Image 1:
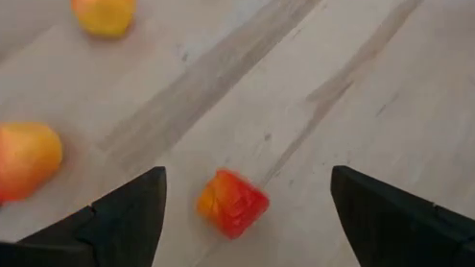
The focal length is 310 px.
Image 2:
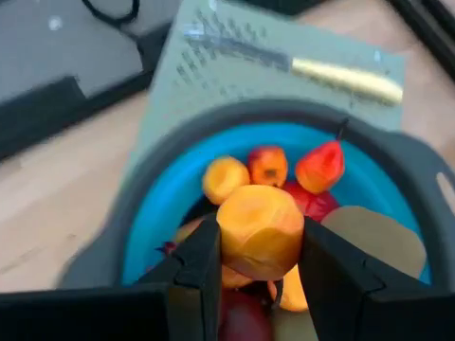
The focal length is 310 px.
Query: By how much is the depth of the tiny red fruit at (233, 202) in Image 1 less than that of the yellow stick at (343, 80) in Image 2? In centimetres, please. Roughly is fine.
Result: 16
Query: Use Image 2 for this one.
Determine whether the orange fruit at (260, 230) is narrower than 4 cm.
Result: yes
